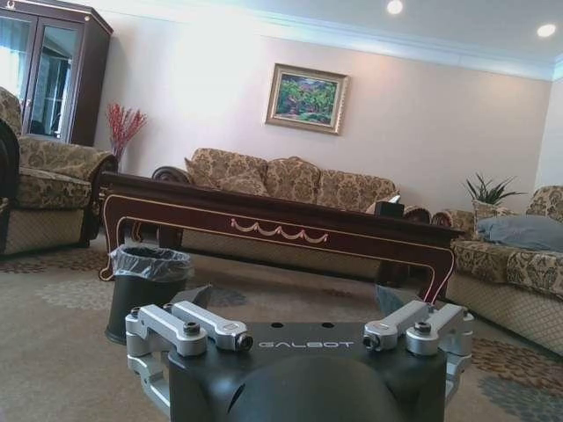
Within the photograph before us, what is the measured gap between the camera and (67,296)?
4.296 ft

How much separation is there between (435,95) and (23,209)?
3.769 m

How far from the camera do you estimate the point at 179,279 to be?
3.300 feet

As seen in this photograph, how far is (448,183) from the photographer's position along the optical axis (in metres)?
3.674

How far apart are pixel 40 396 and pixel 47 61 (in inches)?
143.61

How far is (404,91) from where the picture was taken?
3.672 meters

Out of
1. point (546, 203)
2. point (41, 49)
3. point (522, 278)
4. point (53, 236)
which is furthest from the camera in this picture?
point (41, 49)

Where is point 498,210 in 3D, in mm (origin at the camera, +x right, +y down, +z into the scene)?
(1513, -16, 2341)

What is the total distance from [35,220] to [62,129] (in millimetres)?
1938

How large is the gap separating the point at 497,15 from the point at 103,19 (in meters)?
3.763

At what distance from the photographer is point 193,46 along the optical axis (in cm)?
366.4

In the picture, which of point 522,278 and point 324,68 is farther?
point 324,68

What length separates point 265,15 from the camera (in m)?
3.654

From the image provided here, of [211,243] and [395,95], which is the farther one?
[395,95]

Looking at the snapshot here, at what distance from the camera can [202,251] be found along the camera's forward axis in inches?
109.16

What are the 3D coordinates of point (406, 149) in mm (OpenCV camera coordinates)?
(1386, -676, 3677)

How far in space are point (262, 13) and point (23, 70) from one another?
244.1 centimetres

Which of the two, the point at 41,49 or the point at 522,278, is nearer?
the point at 522,278

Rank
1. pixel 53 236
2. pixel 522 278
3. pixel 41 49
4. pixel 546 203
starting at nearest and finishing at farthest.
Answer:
pixel 522 278, pixel 53 236, pixel 546 203, pixel 41 49

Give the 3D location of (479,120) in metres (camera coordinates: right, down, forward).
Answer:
(2.177, -0.991, 3.674)

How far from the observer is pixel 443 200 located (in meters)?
3.673

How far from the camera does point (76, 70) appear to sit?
10.709 ft

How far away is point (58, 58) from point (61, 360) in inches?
136.95
